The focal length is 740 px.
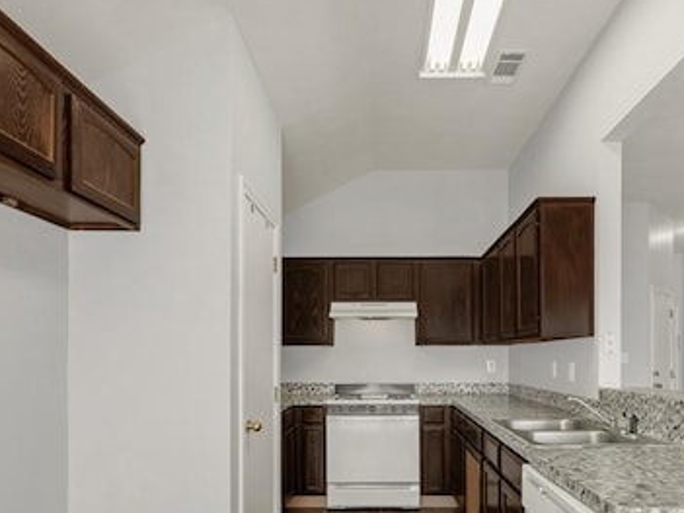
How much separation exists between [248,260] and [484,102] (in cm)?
224

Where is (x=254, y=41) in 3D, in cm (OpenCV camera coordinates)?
(-44, -108, 374)

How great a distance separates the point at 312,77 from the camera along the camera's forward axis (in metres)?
4.41

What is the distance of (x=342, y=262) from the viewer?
703 cm

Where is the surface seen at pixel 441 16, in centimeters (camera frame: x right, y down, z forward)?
(48, -116, 351)

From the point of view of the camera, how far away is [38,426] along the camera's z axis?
124 inches

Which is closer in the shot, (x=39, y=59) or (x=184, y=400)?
(x=39, y=59)

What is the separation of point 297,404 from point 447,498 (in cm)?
156

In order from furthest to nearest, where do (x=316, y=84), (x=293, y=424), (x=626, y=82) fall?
(x=293, y=424) > (x=316, y=84) > (x=626, y=82)

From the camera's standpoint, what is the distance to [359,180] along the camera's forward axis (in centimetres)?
741

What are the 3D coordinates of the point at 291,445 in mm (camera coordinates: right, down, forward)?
(-426, 1622, 6401)

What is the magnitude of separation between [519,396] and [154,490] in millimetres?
3996

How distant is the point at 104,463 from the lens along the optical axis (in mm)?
3355

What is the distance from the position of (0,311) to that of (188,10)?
1.45m

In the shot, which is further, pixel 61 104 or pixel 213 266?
pixel 213 266

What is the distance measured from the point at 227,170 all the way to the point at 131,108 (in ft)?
1.76

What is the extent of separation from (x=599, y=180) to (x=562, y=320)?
831 mm

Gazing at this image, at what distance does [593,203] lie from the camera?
4.02 metres

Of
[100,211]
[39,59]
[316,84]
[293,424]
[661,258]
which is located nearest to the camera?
[39,59]

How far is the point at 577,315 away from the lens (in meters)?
4.00

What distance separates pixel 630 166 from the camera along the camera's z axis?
644 cm

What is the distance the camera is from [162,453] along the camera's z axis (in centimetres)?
330

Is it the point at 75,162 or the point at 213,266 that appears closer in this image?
the point at 75,162
